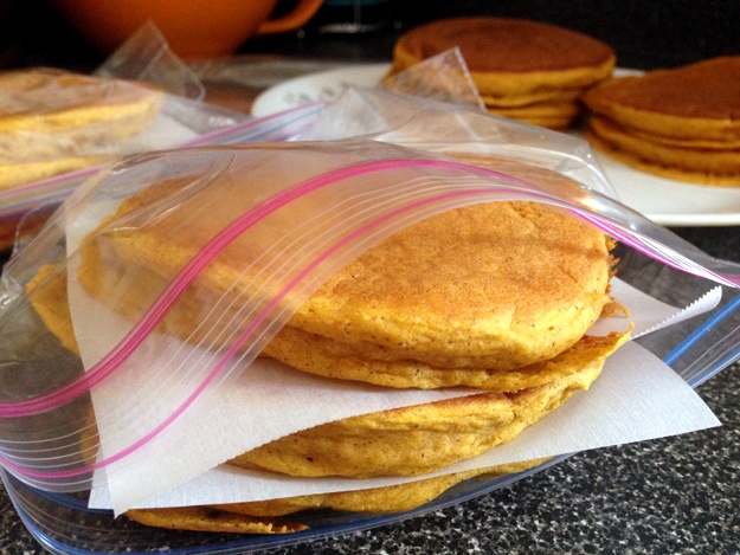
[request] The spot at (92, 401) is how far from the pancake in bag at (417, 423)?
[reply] 7.3cm.
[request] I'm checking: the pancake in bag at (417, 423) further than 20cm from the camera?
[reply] Yep.
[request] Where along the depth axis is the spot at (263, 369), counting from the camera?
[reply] 25.9cm.
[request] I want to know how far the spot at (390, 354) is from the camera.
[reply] 24.6cm.
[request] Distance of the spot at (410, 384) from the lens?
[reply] 25.1cm.
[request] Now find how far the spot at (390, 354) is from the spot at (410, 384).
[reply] 0.9cm.
